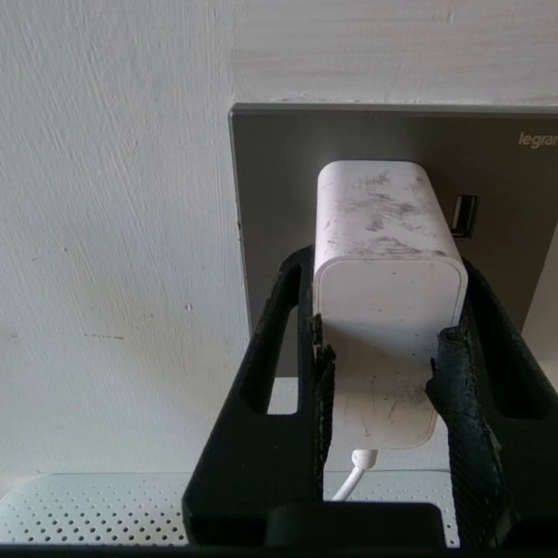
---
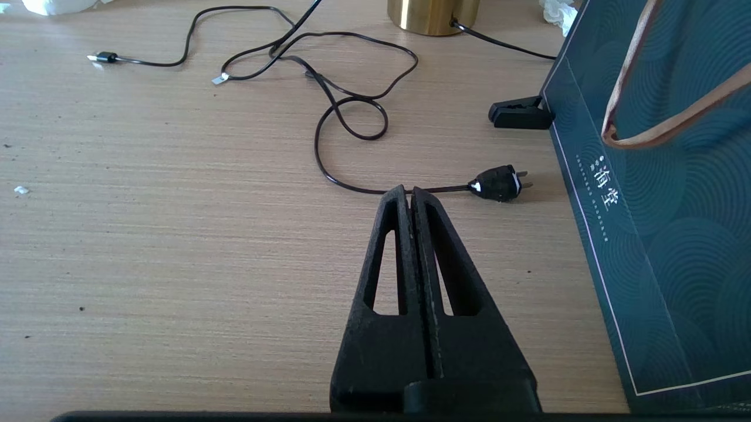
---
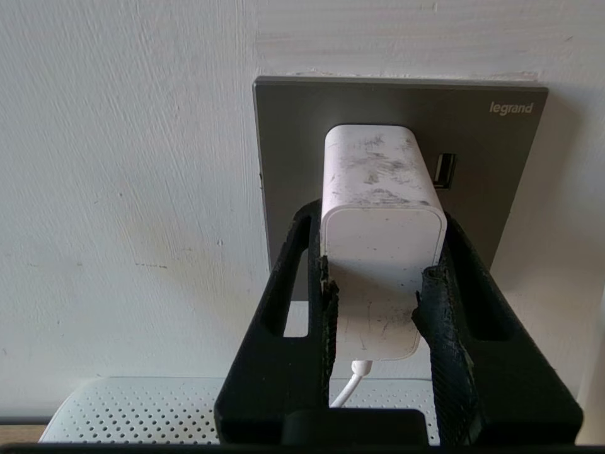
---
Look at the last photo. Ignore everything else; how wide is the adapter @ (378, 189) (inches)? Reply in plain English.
About 1.2 inches across.

